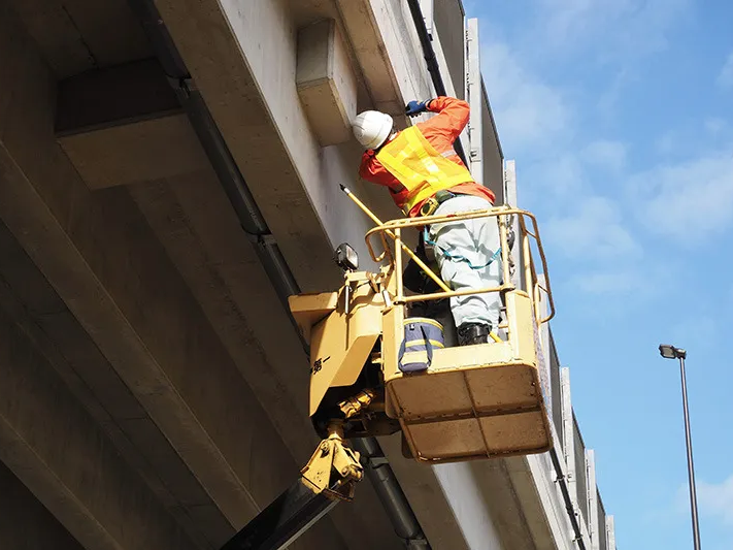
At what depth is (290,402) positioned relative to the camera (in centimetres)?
1224

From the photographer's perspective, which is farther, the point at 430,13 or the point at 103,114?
the point at 430,13

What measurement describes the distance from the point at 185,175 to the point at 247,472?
3432mm

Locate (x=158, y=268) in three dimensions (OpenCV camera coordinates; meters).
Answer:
(-1.88, -0.06, 10.78)

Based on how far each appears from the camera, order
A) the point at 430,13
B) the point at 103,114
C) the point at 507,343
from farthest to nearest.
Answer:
the point at 430,13 → the point at 103,114 → the point at 507,343

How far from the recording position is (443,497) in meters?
11.9

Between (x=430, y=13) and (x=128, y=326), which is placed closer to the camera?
(x=128, y=326)

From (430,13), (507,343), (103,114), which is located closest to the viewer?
(507,343)

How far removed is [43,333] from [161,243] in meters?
1.46

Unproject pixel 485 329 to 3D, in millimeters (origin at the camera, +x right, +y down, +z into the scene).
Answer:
(815, 375, 8213)

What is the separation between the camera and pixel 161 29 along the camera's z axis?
808cm

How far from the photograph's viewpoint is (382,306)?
8719mm

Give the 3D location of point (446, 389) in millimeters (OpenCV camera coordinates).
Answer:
(552, 785, 8204)

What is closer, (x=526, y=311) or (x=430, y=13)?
(x=526, y=311)

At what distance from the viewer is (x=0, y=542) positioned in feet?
40.2

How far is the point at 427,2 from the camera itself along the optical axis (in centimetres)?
1256

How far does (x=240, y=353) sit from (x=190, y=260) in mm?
1282

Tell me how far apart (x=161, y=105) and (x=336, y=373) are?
8.17 feet

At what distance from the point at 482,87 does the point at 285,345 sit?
6019mm

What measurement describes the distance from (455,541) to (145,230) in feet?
15.6

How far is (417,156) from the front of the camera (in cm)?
931

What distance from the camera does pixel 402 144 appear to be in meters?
9.34

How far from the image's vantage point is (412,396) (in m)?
8.28
